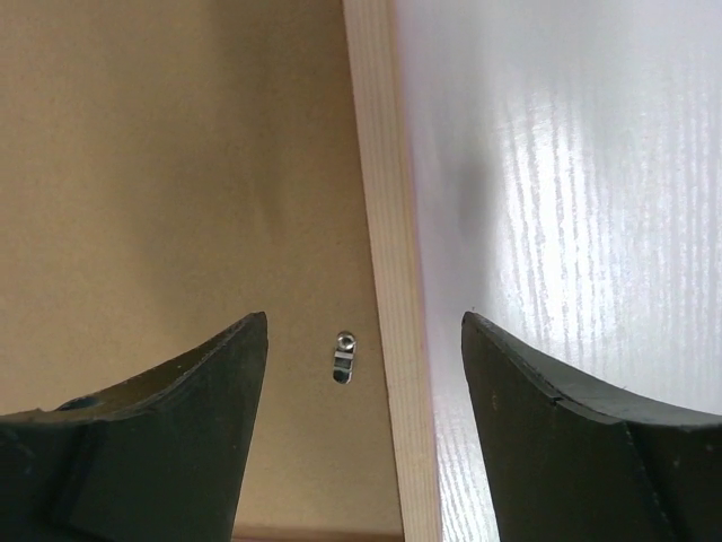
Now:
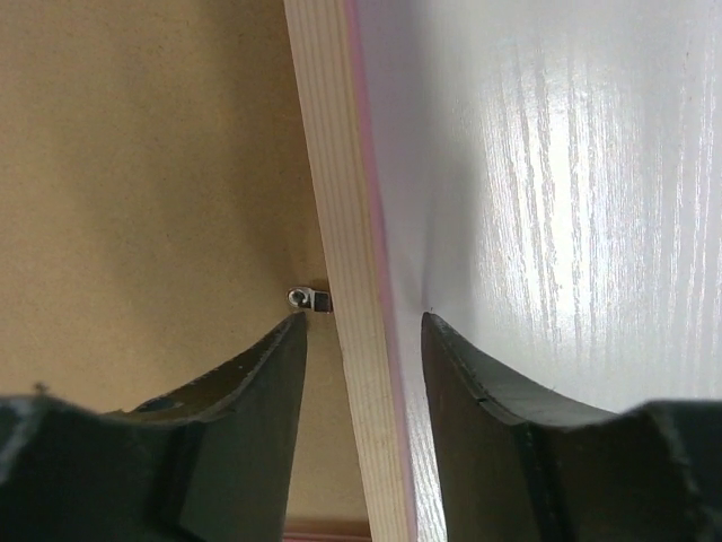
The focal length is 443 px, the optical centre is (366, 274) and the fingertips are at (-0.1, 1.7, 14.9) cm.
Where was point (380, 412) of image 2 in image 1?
[419, 439]
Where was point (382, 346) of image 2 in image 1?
[423, 383]
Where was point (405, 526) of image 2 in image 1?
[435, 539]
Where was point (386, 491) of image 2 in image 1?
[420, 508]
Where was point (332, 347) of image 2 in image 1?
[374, 383]
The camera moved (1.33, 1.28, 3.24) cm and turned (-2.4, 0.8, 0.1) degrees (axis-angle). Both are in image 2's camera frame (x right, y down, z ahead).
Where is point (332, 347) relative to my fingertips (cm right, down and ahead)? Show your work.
Same point in image 1: (374, 383)
Lens distortion: small
With the camera's turn undone = (374, 383) rotated by (2.4, -0.8, -0.1) degrees = (368, 363)
Shift in x = 368 − 332 = 36 px
Pixels from centre = 368 − 366 = 2 px
Depth = (focal length × move right − pixels from centre × move ahead) ÷ shift = (443 × 1.33 − 2 × 3.24) ÷ 36 = (589.19 − 6.48) ÷ 36 = 582.71 ÷ 36 = 16.2 cm
Right of the camera = (x − centre x) × depth ÷ focal length = (332 − 366) × 16.2 ÷ 443 = -1.2 cm
Down from the camera = (y − centre y) × depth ÷ focal length = (347 − 274) × 16.2 ÷ 443 = 2.7 cm
From the fingertips = (right, down, depth) − fingertips = (-1.2, 2.7, 16.2) − (-0.1, 1.7, 14.9) = (-1.1, 1.0, 1.3) cm
Is that point where the fingertips would close? maybe
